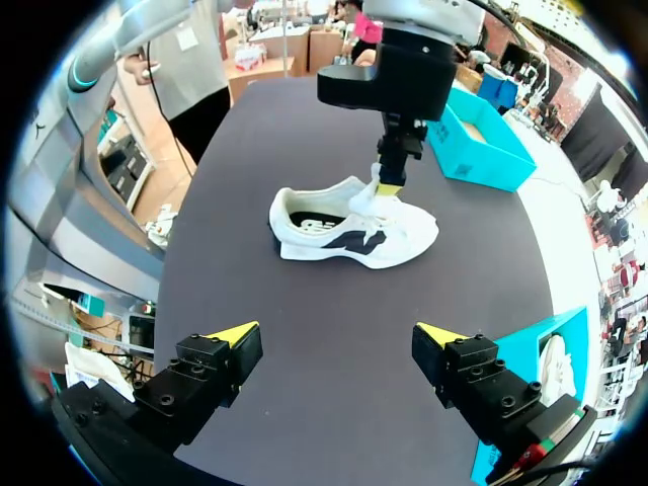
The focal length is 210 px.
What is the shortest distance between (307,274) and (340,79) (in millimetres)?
293

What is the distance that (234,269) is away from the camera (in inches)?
13.70

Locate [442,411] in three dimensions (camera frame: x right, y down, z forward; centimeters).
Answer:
(18.9, 29.3, 26.6)

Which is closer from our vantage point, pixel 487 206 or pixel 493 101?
pixel 487 206

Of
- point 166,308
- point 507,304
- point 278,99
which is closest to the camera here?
point 166,308

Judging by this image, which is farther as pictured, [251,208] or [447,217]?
[447,217]

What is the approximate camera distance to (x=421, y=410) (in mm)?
269

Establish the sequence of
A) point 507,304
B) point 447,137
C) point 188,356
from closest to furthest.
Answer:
point 188,356 < point 507,304 < point 447,137

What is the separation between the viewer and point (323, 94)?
0.148 meters

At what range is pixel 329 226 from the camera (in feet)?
1.161

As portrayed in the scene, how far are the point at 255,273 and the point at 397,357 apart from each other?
10.98 inches

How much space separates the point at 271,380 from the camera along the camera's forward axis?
280 millimetres

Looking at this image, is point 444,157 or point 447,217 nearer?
point 447,217

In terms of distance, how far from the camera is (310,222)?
1.142 feet

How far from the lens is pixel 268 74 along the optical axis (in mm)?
1378

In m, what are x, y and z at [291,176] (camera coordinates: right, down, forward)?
(-0.102, -0.158, 0.440)

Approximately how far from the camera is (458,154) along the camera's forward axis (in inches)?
16.38

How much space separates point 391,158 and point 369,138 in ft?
1.195

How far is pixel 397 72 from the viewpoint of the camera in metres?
0.117

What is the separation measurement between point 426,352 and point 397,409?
0.932 ft

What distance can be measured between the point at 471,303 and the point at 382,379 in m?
0.227

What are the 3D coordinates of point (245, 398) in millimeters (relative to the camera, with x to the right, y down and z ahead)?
(-150, 242, 260)

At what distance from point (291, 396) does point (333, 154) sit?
507mm
